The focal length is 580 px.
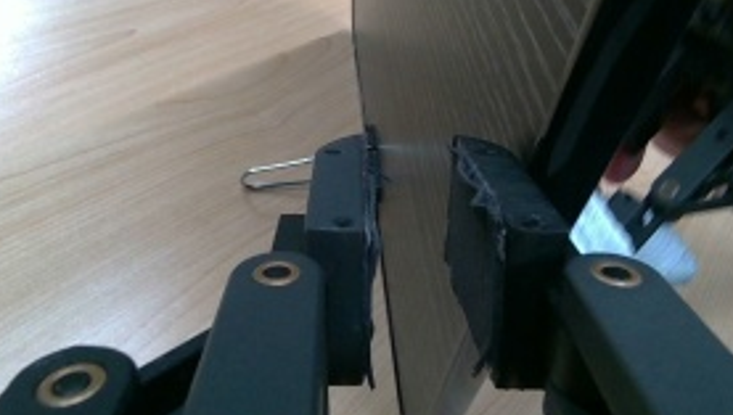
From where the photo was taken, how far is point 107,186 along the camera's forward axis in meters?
0.276

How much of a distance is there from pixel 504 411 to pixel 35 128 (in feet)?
0.882

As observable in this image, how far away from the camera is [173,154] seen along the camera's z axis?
0.300 metres

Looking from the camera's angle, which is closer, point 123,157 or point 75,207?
point 75,207

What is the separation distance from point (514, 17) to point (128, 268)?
0.214 m

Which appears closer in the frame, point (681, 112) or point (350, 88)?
point (681, 112)

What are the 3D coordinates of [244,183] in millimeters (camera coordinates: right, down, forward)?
(-65, -13, 305)

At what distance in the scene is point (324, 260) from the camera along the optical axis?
0.083m

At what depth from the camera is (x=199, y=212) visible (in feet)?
0.936

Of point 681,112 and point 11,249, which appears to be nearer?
point 681,112

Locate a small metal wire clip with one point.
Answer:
[273, 175]

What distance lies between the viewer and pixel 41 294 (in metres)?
0.236

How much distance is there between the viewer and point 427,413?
205 mm

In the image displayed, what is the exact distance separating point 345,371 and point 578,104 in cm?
5.1

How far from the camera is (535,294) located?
8.2 centimetres

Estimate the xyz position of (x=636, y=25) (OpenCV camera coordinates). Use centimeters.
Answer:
(3.3, -2.3, 7.1)

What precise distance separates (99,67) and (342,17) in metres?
0.183

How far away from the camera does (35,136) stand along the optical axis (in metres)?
0.277
